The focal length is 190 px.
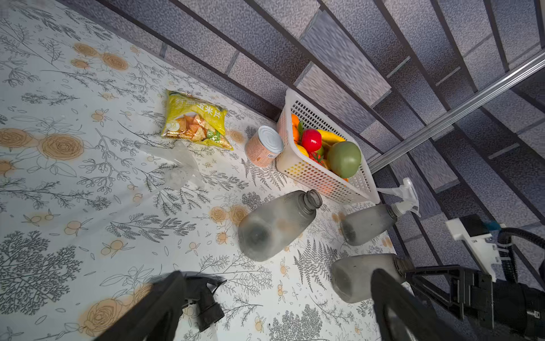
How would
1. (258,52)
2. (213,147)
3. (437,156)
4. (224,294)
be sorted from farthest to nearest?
(437,156)
(258,52)
(213,147)
(224,294)

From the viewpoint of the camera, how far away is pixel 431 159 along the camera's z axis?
2.482 feet

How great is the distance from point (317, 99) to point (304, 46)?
6.65 inches

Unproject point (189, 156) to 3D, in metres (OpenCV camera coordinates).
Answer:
(-0.153, -0.021, 0.341)

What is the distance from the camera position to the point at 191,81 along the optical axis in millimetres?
475

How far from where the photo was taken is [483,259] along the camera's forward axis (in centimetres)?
29.6

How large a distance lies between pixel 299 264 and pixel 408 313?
0.351 meters

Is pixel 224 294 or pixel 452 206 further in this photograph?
pixel 452 206

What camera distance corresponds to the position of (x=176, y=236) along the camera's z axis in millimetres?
278

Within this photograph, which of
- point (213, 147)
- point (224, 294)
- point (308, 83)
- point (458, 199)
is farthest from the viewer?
point (458, 199)

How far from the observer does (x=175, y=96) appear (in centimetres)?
37.3

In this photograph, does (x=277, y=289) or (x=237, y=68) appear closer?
(x=277, y=289)

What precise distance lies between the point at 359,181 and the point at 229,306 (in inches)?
20.07

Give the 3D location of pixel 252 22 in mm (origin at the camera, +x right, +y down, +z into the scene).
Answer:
(-55, -327, 456)

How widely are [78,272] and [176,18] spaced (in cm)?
48.0

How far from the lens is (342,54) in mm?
535

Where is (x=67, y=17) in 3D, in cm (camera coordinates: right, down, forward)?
(-38.4, -26.1, 35.2)

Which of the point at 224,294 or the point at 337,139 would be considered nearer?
the point at 224,294

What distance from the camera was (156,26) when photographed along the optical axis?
0.437 meters

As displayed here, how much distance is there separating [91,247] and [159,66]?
14.73 inches

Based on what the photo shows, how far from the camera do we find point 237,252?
32.3 centimetres

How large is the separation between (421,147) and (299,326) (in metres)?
0.815

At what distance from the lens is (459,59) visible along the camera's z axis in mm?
585
